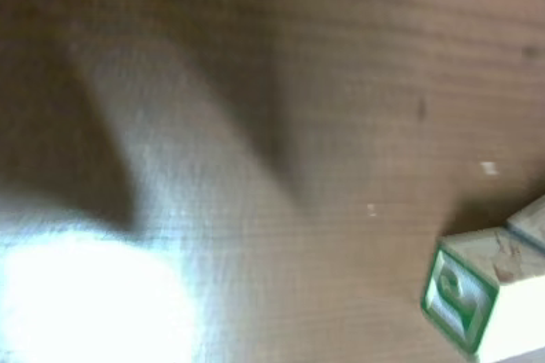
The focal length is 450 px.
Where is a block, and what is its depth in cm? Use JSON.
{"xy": [497, 289], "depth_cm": 13.0}
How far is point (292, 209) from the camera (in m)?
0.125
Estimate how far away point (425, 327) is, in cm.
17.5
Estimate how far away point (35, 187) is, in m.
0.098
